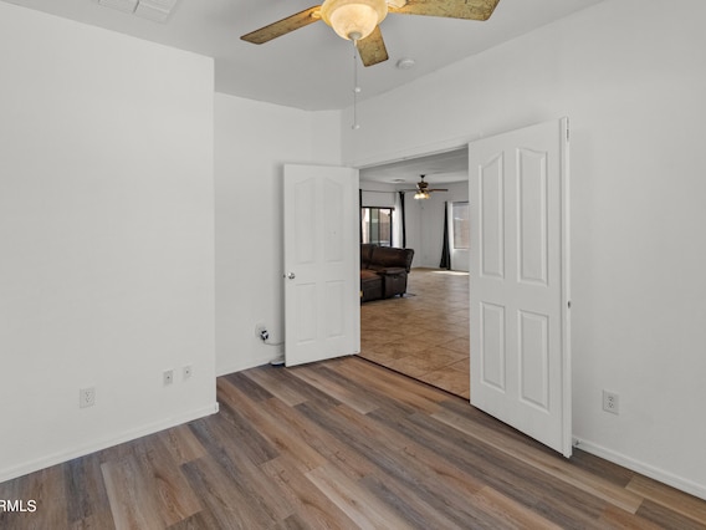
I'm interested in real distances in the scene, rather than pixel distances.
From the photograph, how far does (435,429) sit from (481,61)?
2.69 meters

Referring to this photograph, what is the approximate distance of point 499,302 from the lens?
2.66 metres

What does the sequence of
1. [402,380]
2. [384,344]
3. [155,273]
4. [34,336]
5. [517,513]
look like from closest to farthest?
[517,513] < [34,336] < [155,273] < [402,380] < [384,344]

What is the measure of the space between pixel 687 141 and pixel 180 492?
3224 mm

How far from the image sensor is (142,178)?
255 centimetres

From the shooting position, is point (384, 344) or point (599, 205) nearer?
point (599, 205)

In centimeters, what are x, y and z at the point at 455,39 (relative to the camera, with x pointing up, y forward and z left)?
(155, 258, -70)

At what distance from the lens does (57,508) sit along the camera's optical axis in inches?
73.0

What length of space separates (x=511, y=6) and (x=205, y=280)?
273 cm

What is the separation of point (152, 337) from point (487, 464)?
2346 mm

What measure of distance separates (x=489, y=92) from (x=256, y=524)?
306 cm

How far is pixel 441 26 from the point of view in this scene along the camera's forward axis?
2.42 m

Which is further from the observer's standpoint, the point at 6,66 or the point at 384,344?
the point at 384,344

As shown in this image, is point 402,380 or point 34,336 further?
point 402,380

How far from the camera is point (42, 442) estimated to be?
2.20 meters

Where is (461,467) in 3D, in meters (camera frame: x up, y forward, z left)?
(-1.17, 2.18, -0.63)

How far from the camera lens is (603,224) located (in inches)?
88.8

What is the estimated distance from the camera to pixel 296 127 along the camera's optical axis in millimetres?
3965

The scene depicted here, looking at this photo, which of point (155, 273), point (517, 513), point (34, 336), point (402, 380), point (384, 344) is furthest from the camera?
point (384, 344)

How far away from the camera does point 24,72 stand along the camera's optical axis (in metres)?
2.13

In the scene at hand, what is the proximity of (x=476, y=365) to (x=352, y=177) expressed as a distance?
230 cm

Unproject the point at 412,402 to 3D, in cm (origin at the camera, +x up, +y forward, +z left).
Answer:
(-110, 300, -47)

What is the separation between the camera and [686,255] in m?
1.97
